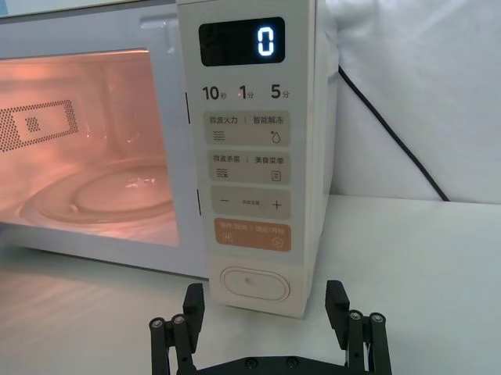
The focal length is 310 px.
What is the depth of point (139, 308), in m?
0.289
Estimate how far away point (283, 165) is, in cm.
20.2
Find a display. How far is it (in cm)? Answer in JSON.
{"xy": [265, 41], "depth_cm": 17.6}
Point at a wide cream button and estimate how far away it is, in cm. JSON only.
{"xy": [254, 283], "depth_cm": 24.8}
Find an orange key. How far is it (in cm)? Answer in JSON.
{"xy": [252, 235], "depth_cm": 23.0}
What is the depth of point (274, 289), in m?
0.245
